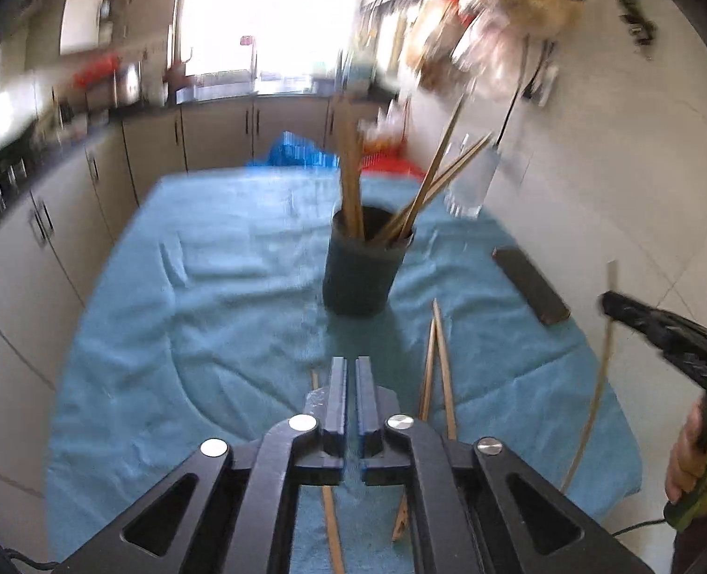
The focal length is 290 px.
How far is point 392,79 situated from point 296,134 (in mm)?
607

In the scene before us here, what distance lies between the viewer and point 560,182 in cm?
48.5

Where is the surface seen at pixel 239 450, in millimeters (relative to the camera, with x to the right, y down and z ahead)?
(-32, 46, 68)

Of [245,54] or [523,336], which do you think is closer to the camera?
[523,336]

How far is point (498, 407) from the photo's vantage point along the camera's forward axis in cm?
25.2

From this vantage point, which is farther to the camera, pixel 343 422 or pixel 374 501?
pixel 374 501

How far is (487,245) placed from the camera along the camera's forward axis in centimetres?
47.4

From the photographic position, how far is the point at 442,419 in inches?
9.40

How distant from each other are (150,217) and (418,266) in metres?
0.45

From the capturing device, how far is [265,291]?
1.041 feet

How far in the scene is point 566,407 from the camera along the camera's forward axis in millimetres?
253

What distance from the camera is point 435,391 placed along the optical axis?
0.852 ft

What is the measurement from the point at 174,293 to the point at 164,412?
14.8 centimetres

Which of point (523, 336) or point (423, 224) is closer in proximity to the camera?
point (523, 336)

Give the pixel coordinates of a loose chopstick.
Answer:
(330, 526)

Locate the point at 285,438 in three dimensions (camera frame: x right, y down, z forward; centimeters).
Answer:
(-1.9, 4.2, 7.0)

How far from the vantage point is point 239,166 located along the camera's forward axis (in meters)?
1.31

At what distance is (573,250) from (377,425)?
24.74 inches
